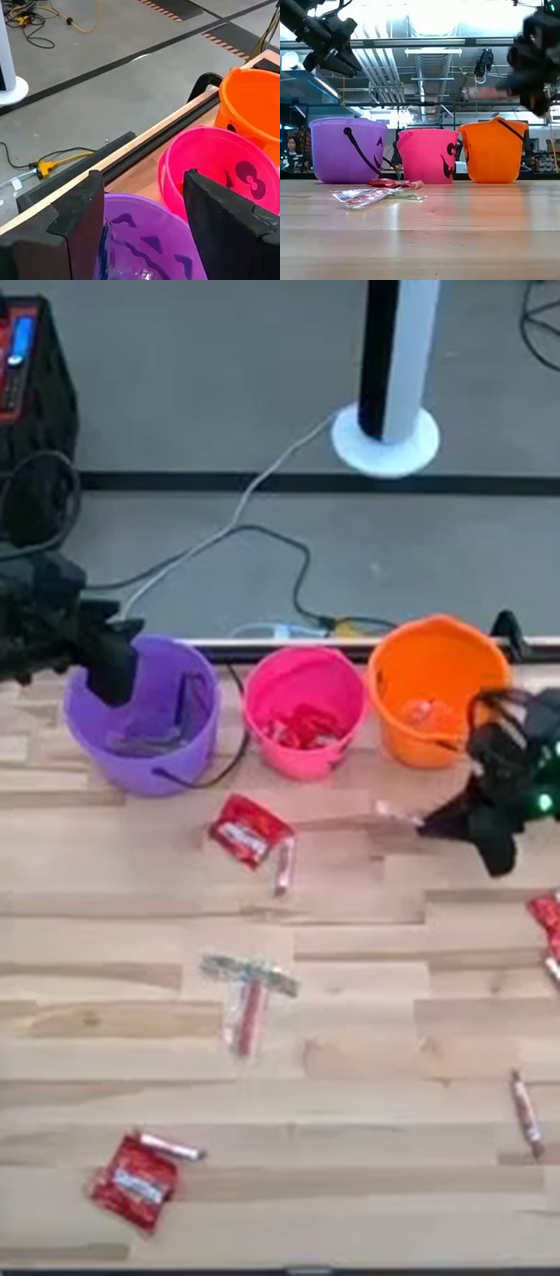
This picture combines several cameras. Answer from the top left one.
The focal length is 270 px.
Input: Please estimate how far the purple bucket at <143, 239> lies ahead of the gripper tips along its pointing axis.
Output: About 14.2 cm, forward only.
